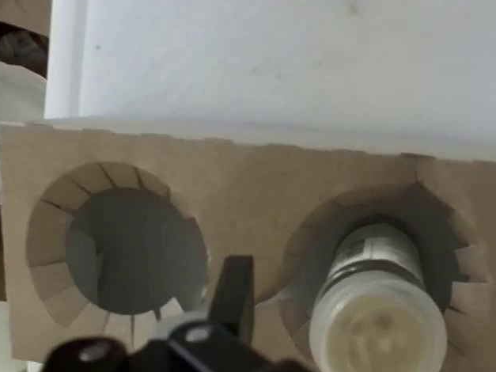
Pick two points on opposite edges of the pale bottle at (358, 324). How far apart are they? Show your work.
Physical span ≈ 4.5 cm
Opposite edges: (308, 343), (431, 297)
Apparent span = √((431 − 308)² + (343 − 297)²) = 131 px
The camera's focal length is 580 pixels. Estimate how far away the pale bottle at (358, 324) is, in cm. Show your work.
Depth = focal length × physical span / apparent span = 580 × 4.5 / 131 = 19.9 cm
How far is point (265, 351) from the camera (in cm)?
23.6
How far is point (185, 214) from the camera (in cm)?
23.7
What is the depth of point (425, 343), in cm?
19.5
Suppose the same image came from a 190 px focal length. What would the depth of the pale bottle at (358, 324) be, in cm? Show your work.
Depth = focal length × physical span / apparent span = 190 × 4.5 / 131 = 6.5 cm
